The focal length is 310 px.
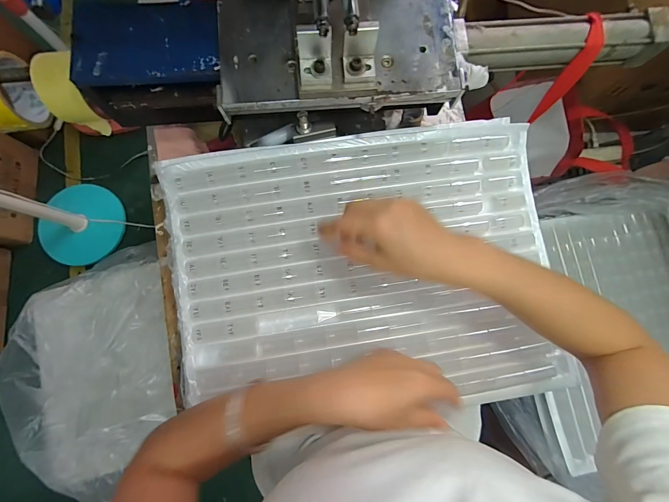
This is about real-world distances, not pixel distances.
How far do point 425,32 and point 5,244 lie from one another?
1358 mm

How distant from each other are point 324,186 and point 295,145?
62mm

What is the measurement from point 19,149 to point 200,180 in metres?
1.098

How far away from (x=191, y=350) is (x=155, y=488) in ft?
0.486

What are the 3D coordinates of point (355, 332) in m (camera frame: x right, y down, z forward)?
(0.025, 0.097, 0.371)

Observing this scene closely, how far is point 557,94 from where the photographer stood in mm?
448

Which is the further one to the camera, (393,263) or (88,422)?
(88,422)

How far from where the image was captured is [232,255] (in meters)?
0.378

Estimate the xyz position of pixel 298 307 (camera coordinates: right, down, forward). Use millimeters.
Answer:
(-43, 69, 376)

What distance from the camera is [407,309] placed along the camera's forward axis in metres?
0.376

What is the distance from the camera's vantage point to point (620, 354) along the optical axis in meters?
0.258

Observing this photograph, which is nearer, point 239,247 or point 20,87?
point 239,247

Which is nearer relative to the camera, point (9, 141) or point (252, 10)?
point (252, 10)

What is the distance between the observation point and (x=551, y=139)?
73.3cm

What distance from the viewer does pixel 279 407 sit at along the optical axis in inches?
10.34

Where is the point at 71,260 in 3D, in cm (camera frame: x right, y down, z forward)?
(-86.5, 3.0, 102.4)

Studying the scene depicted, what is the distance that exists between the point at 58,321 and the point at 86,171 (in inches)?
25.44

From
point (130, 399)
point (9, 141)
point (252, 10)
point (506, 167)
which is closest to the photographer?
point (252, 10)

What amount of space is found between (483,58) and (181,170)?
0.403m

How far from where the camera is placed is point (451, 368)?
0.367 metres

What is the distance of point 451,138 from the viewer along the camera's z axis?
0.401 meters

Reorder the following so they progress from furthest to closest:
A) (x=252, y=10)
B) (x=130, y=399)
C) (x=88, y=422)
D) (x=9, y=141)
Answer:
(x=9, y=141) > (x=130, y=399) > (x=88, y=422) > (x=252, y=10)

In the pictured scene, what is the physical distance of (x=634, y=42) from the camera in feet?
1.307
